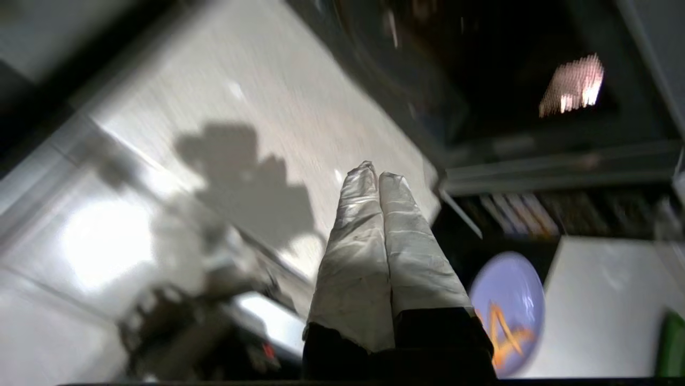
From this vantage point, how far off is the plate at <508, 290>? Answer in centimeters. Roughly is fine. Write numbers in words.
fifty-eight centimetres
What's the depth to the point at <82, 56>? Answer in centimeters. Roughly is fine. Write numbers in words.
thirty-two centimetres
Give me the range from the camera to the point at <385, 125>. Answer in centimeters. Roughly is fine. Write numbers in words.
forty-eight centimetres
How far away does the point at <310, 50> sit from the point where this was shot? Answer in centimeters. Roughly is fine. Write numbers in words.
forty-two centimetres
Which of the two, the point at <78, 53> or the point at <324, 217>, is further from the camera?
the point at <324, 217>
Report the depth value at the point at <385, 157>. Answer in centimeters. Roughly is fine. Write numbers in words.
forty-seven centimetres
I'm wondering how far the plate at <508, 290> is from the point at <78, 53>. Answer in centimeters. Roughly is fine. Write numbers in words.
sixty-five centimetres
